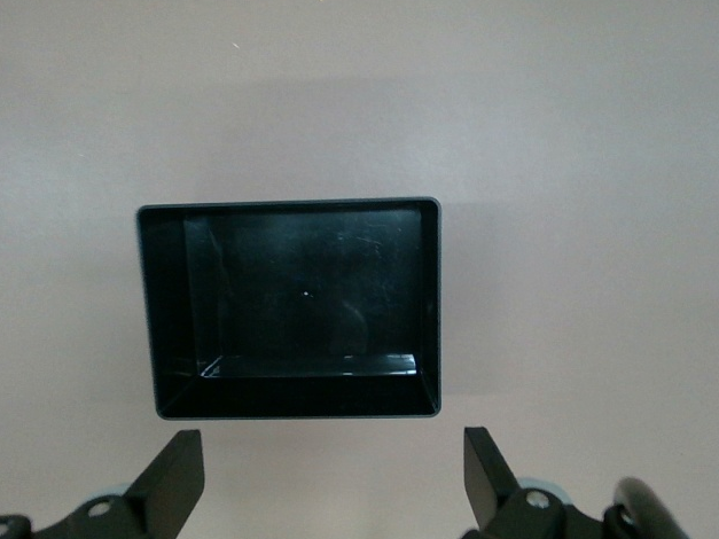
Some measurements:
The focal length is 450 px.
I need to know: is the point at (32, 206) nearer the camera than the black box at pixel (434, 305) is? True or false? False.
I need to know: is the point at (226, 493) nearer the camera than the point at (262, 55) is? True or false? False.
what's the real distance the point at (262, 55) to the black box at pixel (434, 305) Going straight from the point at (262, 55) to the black box at pixel (434, 305) covers 36.2 centimetres.
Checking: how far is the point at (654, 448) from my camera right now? Along the camera's viewing axis, the point at (654, 448) is 58.3 centimetres out.
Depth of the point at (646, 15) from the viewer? The depth of the point at (646, 15) is 50.7 centimetres.
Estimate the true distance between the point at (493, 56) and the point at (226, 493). The point at (493, 56) and the point at (226, 493) sit about 67.6 centimetres from each other.
